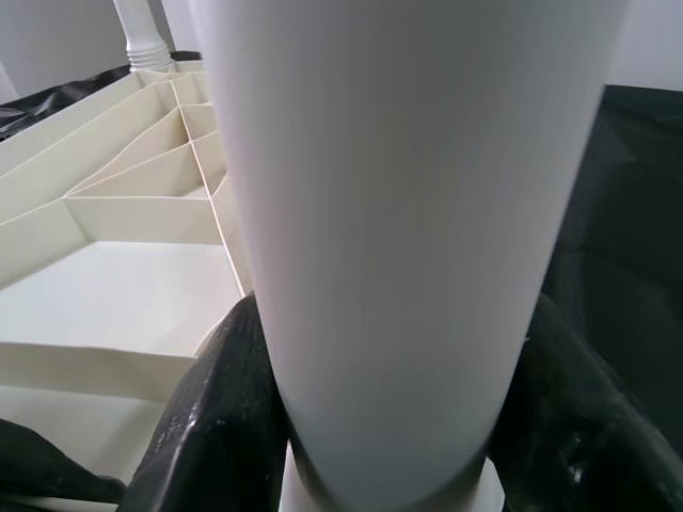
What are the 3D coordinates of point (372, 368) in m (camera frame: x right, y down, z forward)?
(0.004, 0.015, 0.054)

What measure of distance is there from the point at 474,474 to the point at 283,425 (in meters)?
0.03

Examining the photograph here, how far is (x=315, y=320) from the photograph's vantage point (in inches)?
2.08

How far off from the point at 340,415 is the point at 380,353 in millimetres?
12

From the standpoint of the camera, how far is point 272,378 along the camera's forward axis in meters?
0.06

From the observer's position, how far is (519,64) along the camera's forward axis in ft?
0.14

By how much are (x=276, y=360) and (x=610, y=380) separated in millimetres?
45

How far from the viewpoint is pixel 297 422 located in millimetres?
63

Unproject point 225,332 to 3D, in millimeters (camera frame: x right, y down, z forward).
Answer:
(-17, 13, 65)

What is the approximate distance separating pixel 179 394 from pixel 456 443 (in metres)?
0.04

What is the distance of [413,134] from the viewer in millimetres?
48

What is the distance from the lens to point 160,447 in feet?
0.18

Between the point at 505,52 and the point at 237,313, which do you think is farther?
the point at 237,313

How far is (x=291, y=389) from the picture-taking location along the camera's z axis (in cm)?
6.0

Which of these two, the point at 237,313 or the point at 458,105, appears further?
the point at 237,313

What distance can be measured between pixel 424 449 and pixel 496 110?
4.4 cm

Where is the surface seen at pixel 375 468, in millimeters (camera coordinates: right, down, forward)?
(5, 31, 60)

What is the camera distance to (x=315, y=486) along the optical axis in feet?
0.22

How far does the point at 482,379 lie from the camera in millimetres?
56
